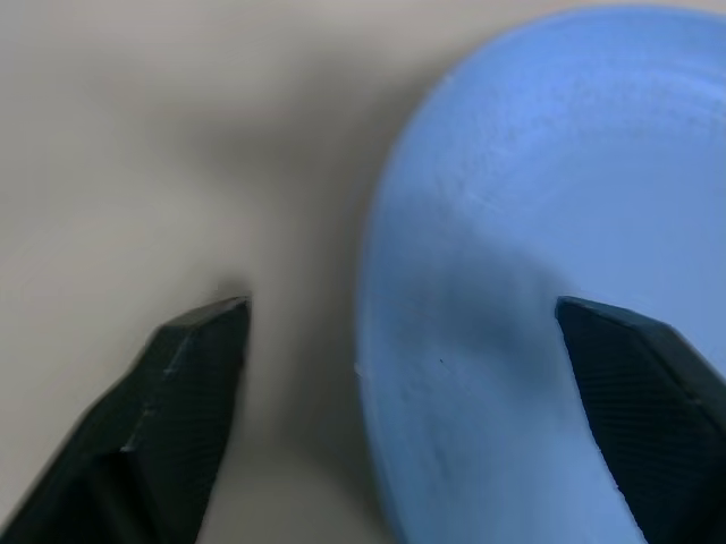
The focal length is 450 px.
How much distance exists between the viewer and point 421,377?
0.321 ft

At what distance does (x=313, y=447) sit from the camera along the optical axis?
0.300 ft

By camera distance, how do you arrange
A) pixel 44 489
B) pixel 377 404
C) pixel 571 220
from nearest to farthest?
pixel 44 489 < pixel 377 404 < pixel 571 220

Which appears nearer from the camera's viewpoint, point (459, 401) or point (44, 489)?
point (44, 489)

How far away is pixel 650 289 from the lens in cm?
11.7

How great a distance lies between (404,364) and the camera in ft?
0.320

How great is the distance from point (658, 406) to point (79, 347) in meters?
0.108

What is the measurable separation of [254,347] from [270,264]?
1.9cm

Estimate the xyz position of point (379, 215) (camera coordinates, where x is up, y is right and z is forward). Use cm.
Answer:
(1.4, 0.4, 10.7)

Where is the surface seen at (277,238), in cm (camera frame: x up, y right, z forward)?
(0.8, -2.1, 10.7)

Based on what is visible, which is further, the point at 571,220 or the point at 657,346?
the point at 571,220

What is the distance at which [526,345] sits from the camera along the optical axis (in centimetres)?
10.4

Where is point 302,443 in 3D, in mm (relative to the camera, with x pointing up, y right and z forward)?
(-35, -13, 91)

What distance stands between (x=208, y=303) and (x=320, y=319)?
0.083 feet

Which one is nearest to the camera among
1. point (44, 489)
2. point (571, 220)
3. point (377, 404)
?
point (44, 489)

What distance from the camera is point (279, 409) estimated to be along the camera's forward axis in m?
0.093

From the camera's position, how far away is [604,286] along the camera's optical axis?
11.5 centimetres

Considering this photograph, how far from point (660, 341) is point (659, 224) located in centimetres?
6.8

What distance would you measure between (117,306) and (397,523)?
7.4cm

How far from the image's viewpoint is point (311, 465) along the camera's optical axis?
3.54 inches

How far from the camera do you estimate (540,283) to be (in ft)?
0.366

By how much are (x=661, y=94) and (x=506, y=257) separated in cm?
7.7

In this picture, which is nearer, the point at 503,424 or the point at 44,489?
the point at 44,489
